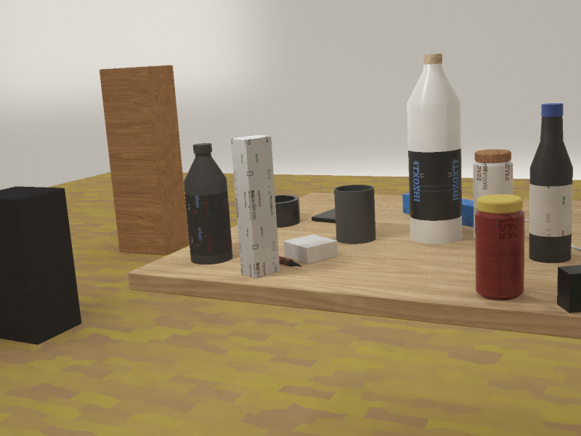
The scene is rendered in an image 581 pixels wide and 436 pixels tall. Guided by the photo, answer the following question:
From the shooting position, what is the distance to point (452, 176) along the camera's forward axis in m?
1.210

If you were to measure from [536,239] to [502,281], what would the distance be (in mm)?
197

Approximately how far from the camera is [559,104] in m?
1.049

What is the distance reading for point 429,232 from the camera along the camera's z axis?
1.228 m

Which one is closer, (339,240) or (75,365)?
(339,240)

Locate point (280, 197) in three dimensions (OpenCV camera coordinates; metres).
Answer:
(-0.020, -0.042, 1.489)

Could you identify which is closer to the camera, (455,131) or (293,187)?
(455,131)

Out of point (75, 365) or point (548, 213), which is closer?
point (548, 213)

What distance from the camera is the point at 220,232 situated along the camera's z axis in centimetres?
118.3

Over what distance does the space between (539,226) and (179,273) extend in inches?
21.70

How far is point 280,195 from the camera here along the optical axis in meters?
1.488

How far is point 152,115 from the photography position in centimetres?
384.8

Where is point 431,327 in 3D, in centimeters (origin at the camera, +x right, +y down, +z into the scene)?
(52.5, 40.6, 272.5)

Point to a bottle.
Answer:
(434,157)

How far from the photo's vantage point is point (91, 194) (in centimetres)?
613.6

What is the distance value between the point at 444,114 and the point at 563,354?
4.994 ft

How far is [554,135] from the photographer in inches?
41.59

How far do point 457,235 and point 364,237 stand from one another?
156 millimetres
